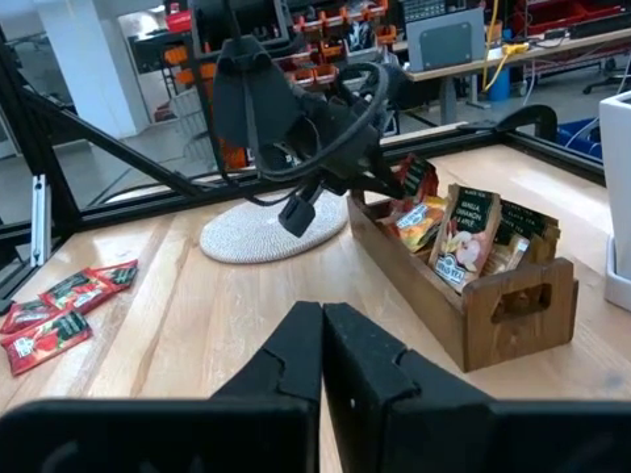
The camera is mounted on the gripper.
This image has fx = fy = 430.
Tell me by how much pixel (x=122, y=109) is farther from the camera than pixel (x=577, y=101).
Answer: 803 millimetres
Depth to pixel (x=530, y=369), please.
Answer: 289 millimetres
I want to know how far pixel (x=136, y=205) is from the camera.
Answer: 690 millimetres
From where this photo was taken, how far away is pixel (x=232, y=84)?
Answer: 304 millimetres
I want to know how far pixel (x=384, y=153) is from the camera.
Answer: 748 millimetres
